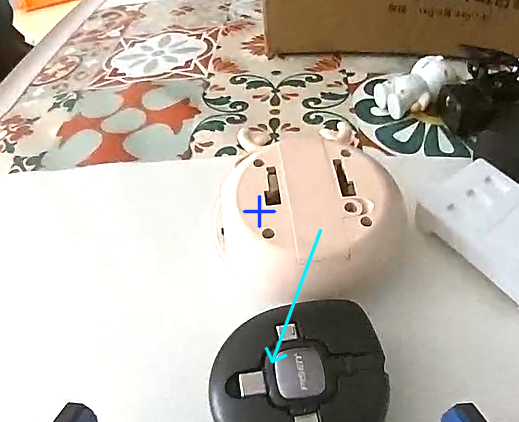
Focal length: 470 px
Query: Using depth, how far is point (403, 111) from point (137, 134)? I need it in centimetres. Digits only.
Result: 14.9
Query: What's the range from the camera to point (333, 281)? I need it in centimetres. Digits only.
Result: 14.9
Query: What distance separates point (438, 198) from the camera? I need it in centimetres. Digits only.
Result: 18.3
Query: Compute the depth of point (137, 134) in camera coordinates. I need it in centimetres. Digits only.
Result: 26.1
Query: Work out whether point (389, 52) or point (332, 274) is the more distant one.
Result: point (389, 52)
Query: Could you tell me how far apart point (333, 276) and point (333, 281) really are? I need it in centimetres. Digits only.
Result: 0.2
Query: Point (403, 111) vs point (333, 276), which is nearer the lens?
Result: point (333, 276)
